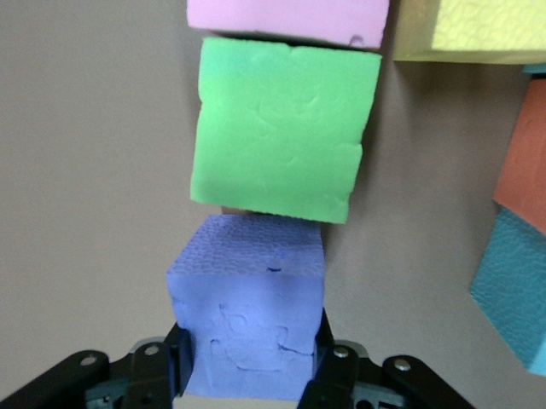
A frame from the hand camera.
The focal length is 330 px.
Query: For this image, determine the depth of the green block at column 282, row 141. (Unit: inches)
Result: 5 inches
Query: For this image, determine the depth of point column 141, row 110. (Unit: inches)
Result: 7 inches
Query: For this image, determine the depth of the purple block at column 247, row 315. (Unit: inches)
Result: 5 inches
Query: For this image, determine the depth of point column 386, row 246. (Unit: inches)
Result: 7 inches
Query: For this image, determine the depth of point column 46, row 294. (Unit: inches)
Result: 9 inches
